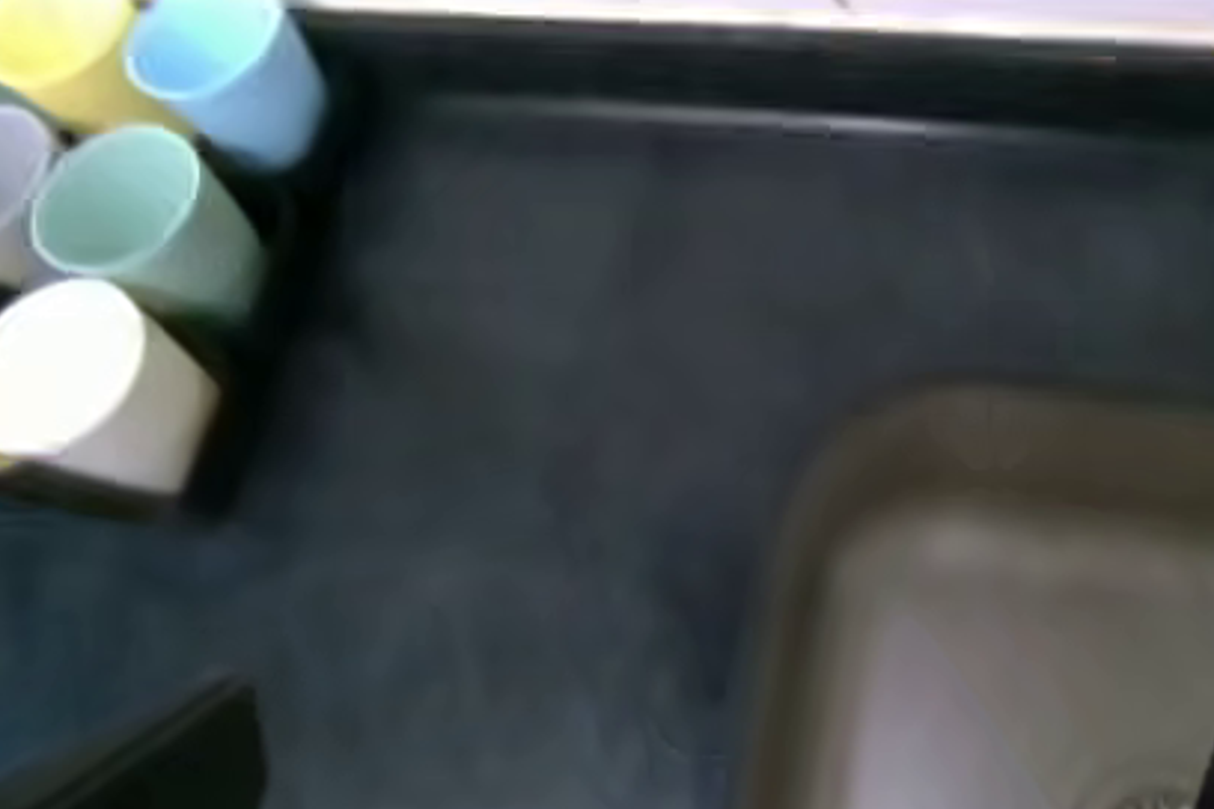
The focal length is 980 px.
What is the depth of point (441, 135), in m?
0.537
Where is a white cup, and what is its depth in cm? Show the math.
Location: (90, 400)
Edge pixels: (62, 467), (121, 292)
Apparent size = √((121 - 62)² + (467 - 292)²) = 185 px
Actual size ≈ 7.6 cm
Depth = focal length · actual size / apparent size = 980 · 7.6 / 185 = 40.3 cm
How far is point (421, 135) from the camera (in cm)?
53.9
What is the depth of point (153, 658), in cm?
44.4
